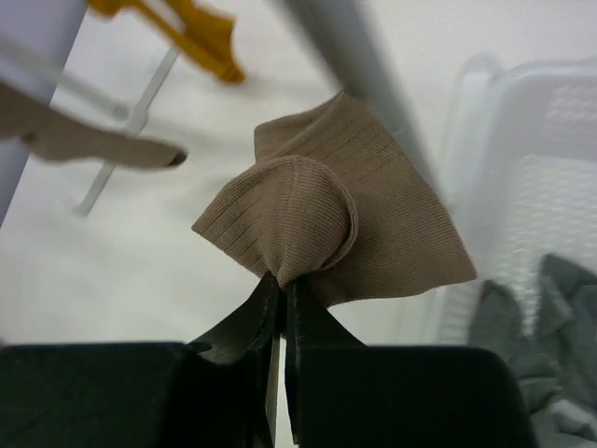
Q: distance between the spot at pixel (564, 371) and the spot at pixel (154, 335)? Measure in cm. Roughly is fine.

48 centimetres

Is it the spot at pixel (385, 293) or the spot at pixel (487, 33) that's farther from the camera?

The spot at pixel (487, 33)

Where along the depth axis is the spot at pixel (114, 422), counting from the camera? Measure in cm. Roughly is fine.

3 centimetres

